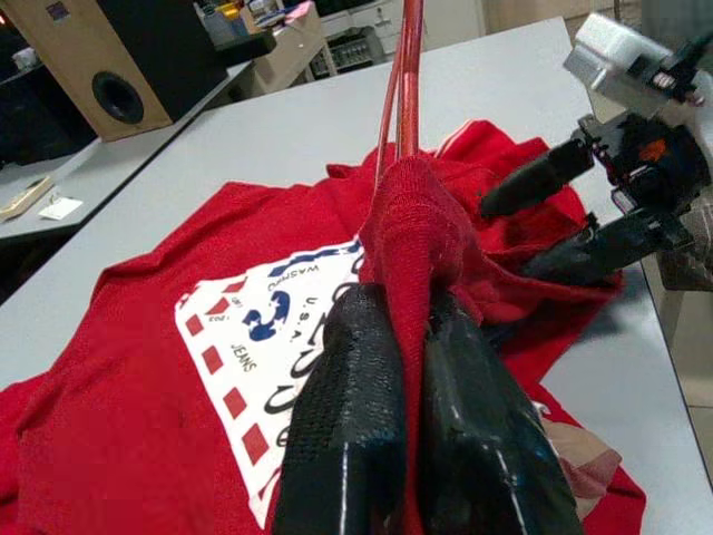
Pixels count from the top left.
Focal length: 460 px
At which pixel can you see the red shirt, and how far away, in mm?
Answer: (168, 422), 291 mm
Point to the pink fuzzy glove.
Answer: I don't see any pink fuzzy glove in this image.
